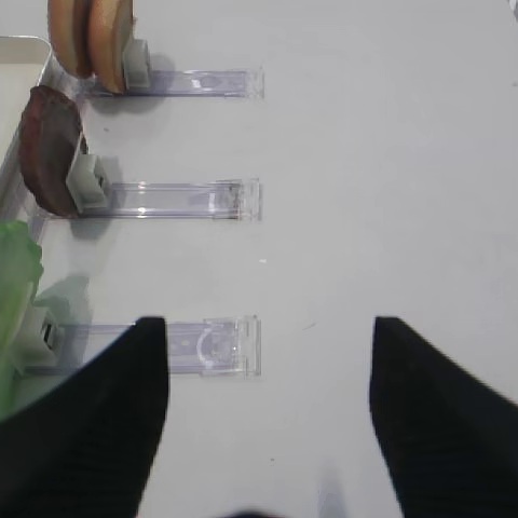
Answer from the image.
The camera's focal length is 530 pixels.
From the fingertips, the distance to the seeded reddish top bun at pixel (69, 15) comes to 0.38 m.
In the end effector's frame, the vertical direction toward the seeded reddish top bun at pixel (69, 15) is up.
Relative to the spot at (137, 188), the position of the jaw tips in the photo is lower.
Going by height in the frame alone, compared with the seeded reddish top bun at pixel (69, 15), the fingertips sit lower.
